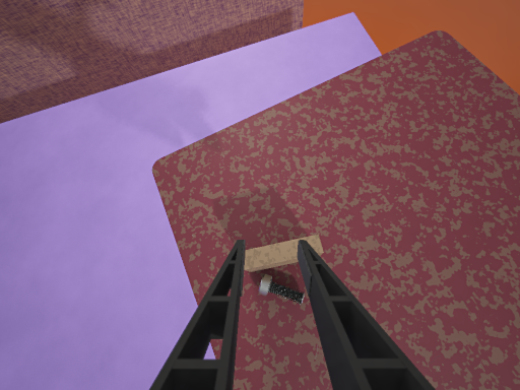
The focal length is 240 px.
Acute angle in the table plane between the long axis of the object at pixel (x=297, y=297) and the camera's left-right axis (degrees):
19
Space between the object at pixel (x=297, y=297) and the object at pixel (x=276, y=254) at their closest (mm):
5
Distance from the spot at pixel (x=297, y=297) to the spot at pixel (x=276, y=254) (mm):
51
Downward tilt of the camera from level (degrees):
69
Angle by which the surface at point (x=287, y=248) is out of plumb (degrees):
90
